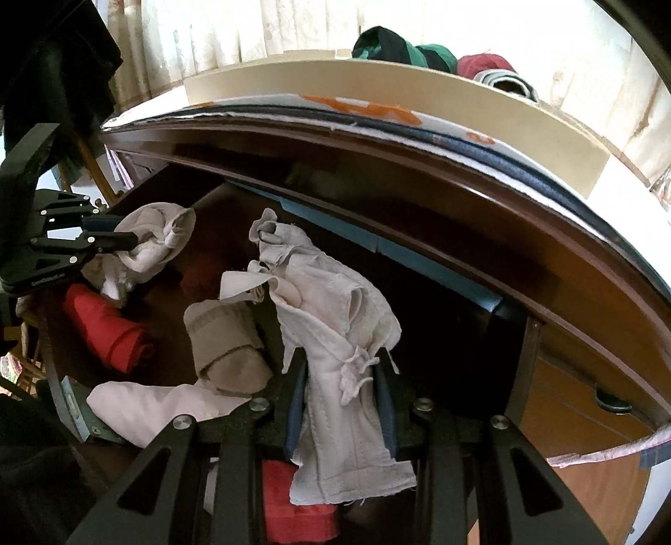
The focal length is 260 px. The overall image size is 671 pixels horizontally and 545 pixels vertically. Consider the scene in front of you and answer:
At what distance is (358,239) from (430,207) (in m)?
0.16

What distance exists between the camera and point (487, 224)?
0.09 metres

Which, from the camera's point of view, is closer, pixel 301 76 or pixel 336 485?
pixel 336 485

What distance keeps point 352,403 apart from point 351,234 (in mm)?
190

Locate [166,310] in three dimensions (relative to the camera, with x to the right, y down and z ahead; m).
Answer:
(-0.171, 0.021, 0.214)

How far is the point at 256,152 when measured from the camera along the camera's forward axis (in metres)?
0.13

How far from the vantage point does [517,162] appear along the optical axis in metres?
0.07

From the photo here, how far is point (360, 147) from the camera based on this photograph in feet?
0.32

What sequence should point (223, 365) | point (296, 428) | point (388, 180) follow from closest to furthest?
point (296, 428) → point (388, 180) → point (223, 365)

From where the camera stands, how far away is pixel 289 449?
63mm

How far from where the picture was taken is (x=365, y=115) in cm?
9.6

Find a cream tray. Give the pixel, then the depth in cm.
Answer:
(440, 90), 7.8 cm

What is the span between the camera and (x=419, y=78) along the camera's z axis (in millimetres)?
78

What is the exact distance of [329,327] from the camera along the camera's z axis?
0.341 ft

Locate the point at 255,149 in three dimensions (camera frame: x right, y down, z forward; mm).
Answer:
(-48, -80, 128)

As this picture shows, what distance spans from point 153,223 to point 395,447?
24.0 cm

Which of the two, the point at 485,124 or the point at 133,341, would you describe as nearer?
the point at 485,124

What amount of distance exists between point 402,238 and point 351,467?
10.8 cm
